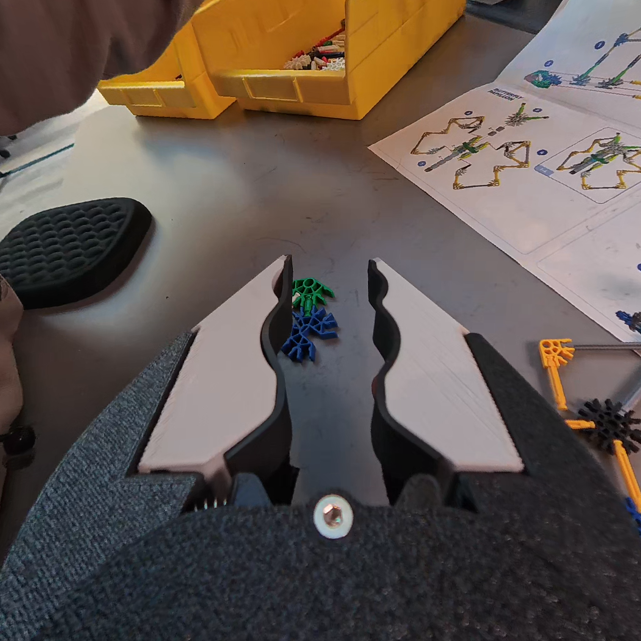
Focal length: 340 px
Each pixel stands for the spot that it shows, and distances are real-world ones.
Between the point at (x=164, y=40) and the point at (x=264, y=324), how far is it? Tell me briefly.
My estimate is 266 millimetres.

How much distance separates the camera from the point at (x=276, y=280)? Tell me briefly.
Approximately 118 millimetres.

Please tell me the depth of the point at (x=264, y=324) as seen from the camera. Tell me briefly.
Somewhere near 99 millimetres.

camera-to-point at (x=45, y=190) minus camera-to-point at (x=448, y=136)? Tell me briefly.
The point at (x=45, y=190) sits 1890 millimetres further back.

